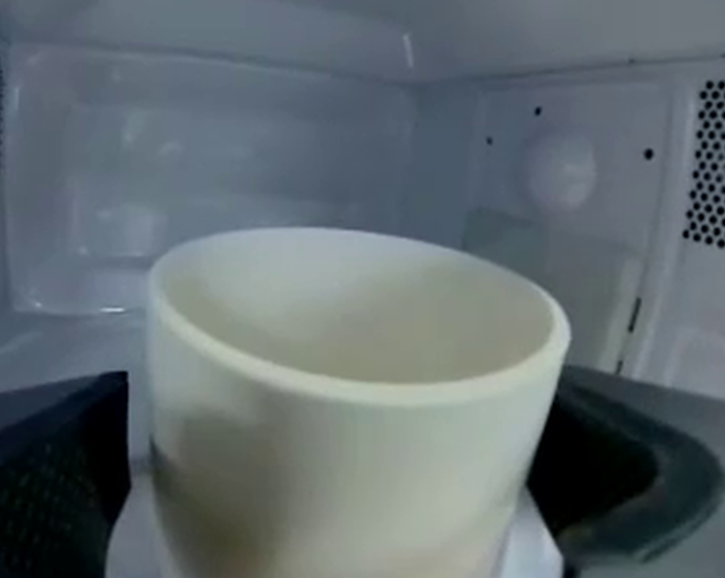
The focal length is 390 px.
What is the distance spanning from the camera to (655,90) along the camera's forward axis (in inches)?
4.89

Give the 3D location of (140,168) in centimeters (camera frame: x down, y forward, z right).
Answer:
(-7.3, 22.6, -14.6)

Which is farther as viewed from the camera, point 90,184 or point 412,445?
point 90,184

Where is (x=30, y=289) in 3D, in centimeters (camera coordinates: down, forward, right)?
(1.3, 22.3, -22.4)

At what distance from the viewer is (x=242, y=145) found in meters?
0.24

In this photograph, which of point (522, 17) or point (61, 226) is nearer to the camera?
point (522, 17)

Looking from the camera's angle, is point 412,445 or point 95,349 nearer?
point 412,445

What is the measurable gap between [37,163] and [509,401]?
279 millimetres

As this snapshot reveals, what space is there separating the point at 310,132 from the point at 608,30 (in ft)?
0.63

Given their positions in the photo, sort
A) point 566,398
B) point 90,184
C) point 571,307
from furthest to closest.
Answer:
1. point 90,184
2. point 571,307
3. point 566,398

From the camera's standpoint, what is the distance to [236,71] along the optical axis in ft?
0.72

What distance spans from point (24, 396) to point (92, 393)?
18 millimetres

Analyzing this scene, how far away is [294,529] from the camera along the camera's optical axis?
81 millimetres

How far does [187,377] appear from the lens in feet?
0.25

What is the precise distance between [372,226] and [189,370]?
0.778 ft

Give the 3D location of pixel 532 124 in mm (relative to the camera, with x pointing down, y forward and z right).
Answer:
(-81, 184, 90)

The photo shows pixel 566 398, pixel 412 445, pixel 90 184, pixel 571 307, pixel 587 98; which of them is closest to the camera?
pixel 412 445

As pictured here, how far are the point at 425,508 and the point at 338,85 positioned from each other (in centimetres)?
24.7

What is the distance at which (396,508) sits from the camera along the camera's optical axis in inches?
3.11

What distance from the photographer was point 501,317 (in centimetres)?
11.3

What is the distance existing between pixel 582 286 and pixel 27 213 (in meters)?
0.32

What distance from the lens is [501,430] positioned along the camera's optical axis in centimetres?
8.0

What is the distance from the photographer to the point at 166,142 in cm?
22.4
